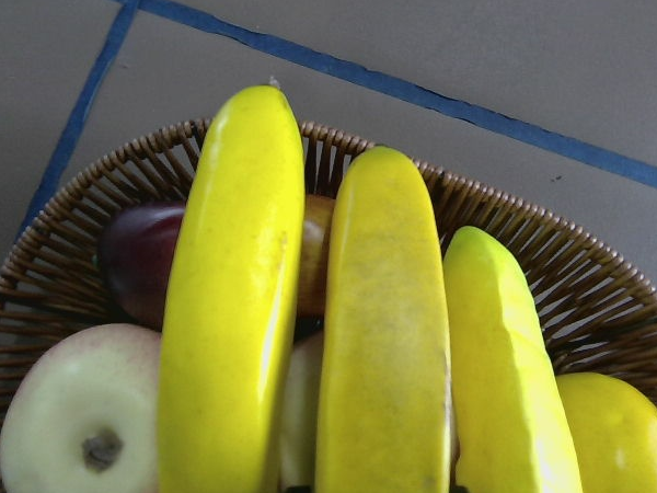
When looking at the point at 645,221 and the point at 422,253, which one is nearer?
the point at 422,253

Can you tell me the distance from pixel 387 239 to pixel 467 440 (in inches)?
2.80

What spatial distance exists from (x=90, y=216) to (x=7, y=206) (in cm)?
7.4

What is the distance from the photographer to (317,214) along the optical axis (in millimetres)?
177

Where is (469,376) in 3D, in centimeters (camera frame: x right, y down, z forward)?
(4.7, 4.3, 16.9)

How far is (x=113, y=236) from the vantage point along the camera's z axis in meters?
0.206

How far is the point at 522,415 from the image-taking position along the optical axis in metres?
0.155

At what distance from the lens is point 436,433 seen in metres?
0.120

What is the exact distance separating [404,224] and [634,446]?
110mm

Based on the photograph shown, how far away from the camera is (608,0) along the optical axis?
0.259 meters

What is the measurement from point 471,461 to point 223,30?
23.5cm

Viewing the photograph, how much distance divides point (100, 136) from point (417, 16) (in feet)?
0.583

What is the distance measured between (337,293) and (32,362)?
6.54 inches

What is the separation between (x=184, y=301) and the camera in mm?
152

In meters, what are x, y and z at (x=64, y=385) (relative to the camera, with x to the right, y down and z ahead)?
(-0.093, 0.049, 0.178)

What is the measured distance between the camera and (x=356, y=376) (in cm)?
12.7

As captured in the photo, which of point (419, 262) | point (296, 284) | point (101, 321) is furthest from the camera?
point (101, 321)

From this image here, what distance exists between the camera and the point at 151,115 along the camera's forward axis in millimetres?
266

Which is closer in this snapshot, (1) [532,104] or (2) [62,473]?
(2) [62,473]

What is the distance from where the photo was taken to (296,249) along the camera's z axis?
16.3 cm

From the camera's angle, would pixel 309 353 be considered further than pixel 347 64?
No

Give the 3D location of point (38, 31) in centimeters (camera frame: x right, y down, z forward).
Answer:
(-15.7, -11.7, 27.3)

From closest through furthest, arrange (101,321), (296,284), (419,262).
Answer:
1. (419,262)
2. (296,284)
3. (101,321)
